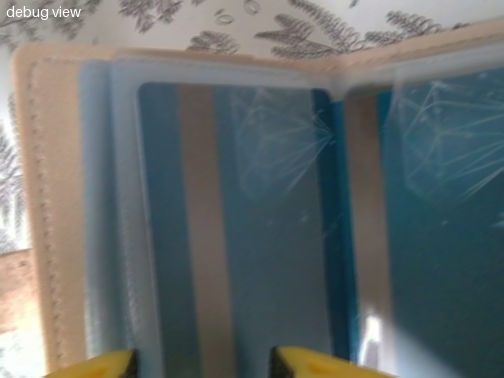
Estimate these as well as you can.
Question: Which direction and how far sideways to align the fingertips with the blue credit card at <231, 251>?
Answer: 6 mm right

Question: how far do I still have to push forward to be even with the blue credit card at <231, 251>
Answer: 15 mm

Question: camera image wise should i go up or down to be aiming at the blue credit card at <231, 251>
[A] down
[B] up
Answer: B

